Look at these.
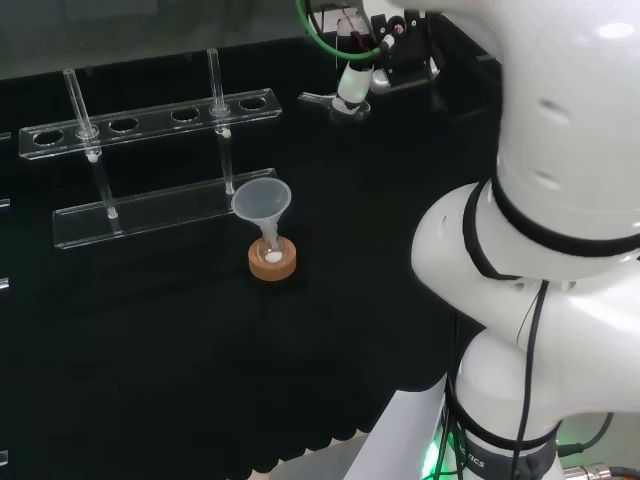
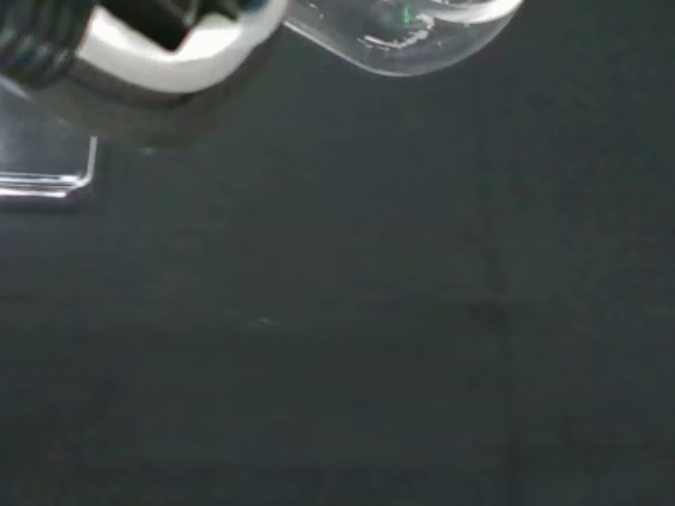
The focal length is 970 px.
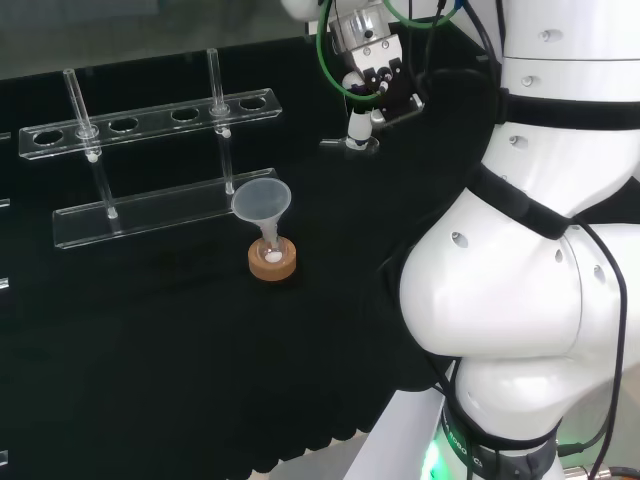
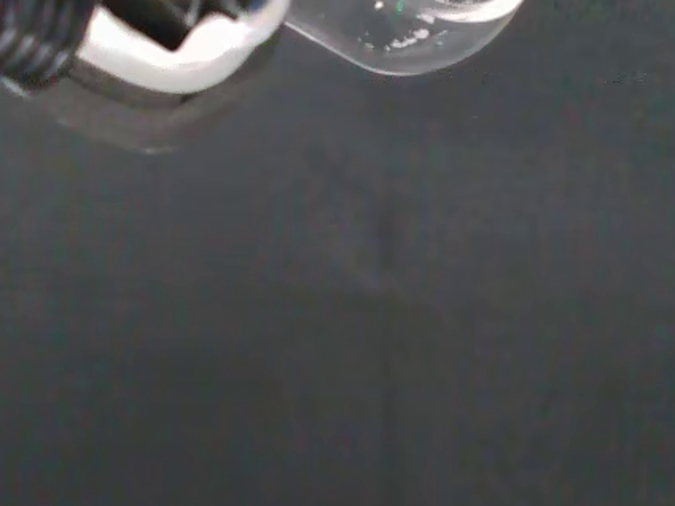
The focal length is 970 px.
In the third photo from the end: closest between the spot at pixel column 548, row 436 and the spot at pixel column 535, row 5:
spot at pixel column 548, row 436
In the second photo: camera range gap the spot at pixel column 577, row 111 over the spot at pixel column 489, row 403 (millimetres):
75
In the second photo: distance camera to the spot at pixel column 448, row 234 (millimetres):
423
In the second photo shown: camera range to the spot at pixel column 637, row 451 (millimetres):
383
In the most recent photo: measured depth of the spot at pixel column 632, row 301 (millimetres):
260
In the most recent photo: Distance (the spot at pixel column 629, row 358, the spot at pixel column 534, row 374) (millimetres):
28
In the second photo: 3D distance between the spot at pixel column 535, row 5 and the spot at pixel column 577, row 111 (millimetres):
66
